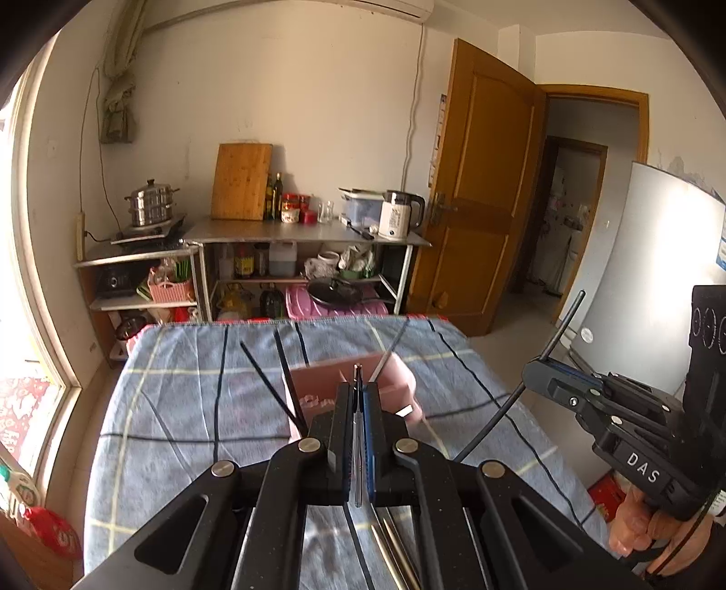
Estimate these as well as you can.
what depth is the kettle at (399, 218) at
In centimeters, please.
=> 125.7 cm
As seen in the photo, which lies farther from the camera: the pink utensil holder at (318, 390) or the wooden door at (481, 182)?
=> The wooden door
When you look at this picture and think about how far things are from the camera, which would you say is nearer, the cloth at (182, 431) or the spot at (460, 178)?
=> The cloth at (182, 431)
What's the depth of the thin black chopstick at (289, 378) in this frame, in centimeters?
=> 29.8 cm
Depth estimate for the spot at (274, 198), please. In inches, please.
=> 55.1 in
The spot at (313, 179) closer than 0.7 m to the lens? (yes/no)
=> No
